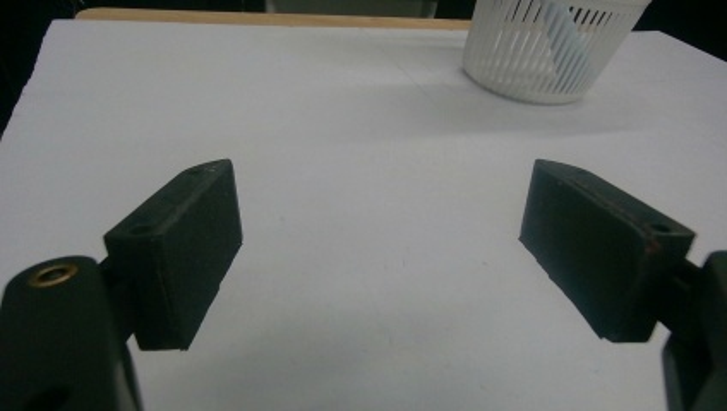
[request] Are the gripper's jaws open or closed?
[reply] Open.
[request] camera to the spot at pixel column 676, row 158 distance pls
(in cm) Round it. Number only.
[reply] 30
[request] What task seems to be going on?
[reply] No clear task; the gripper is empty over a table.
[request] Work out how far the spot at pixel column 448, row 40 is from the camera's viewpoint. (in cm) Round it. Number only.
[reply] 43
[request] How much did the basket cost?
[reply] The photo can't show what the basket cost.
[request] Which is closer to the camera if you compare the basket at column 547, row 52 and the spot at pixel column 62, row 151?
[reply] spot at pixel column 62, row 151
